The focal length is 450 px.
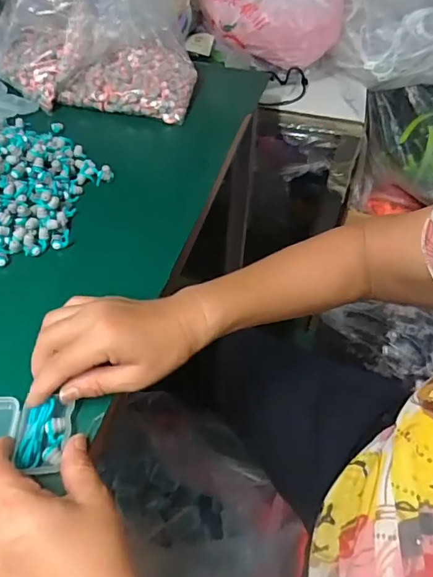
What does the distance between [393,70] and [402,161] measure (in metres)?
0.175

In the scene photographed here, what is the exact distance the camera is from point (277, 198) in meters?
1.697

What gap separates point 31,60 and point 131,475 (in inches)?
29.44

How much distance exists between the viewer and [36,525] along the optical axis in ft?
0.825

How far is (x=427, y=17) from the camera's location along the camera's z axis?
77.6 cm

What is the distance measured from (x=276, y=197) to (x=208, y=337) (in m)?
1.411

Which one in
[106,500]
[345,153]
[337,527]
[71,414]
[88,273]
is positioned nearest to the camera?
[106,500]

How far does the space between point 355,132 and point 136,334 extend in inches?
25.69

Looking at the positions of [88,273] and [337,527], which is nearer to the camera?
[337,527]

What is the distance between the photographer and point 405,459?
0.307 meters

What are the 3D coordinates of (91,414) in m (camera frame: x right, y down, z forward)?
(-0.092, 0.091, 0.343)

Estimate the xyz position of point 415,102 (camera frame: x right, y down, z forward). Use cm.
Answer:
(37.6, -35.2, 81.5)

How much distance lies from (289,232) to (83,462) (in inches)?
63.62

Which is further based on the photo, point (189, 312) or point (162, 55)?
point (162, 55)

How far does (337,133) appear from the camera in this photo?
80.6cm

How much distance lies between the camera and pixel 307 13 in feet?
2.487

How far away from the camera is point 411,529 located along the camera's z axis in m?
0.277

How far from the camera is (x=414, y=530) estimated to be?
0.276 meters

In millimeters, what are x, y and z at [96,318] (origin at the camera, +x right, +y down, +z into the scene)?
(-84, 20, 322)

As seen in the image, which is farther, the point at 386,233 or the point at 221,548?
the point at 221,548

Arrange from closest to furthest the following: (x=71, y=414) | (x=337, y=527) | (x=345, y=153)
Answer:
(x=71, y=414), (x=337, y=527), (x=345, y=153)

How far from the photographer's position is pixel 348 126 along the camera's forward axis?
795mm

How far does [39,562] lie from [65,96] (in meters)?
0.573
